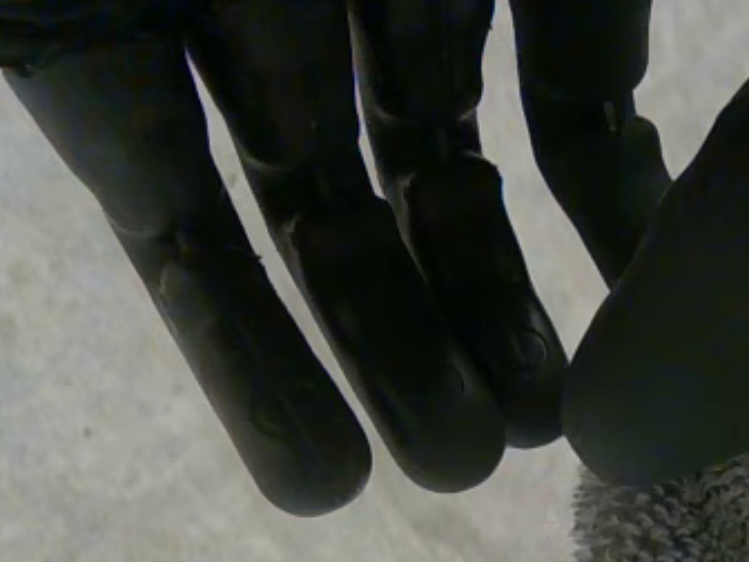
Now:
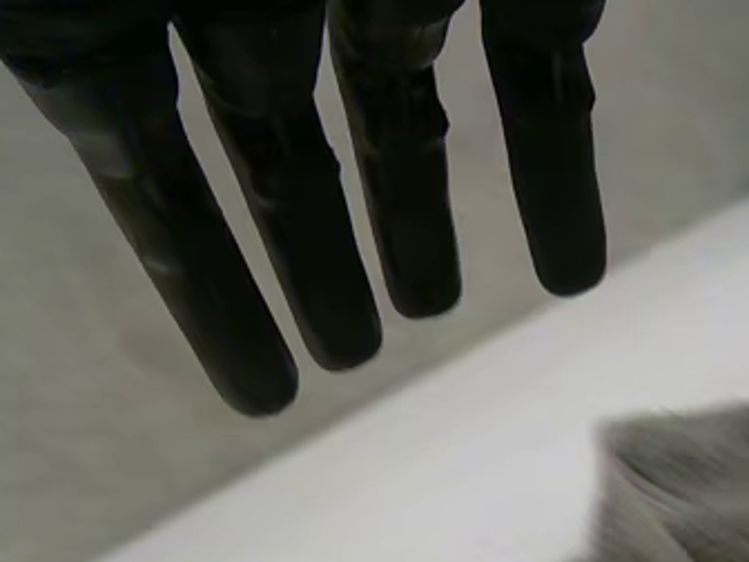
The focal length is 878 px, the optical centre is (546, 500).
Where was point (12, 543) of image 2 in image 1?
out of view
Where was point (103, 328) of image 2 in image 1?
[363, 517]
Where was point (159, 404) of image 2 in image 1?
out of view
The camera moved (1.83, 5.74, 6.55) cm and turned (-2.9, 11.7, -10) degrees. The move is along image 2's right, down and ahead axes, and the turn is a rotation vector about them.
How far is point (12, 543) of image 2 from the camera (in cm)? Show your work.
Same point in image 1: out of view, so can't triangulate
Estimated depth ~ 56.8 cm
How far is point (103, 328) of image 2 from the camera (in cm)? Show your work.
Same point in image 1: (363, 517)
Lens distortion: small
Corrected for the turn = (363, 517) rotated by (2.9, -11.7, 10) degrees = (169, 422)
Disparity in y = 422 - 328 = 94 px
Pixels from centre = 422 - 500 = -78 px
Depth = (focal length * move down - pixels from centre * move ahead) / disparity = (878 * 5.74 - (-78) * 6.55) / 94 = (5039.72 - (-510.9)) / 94 = 5550.62 / 94 = 59.0 cm
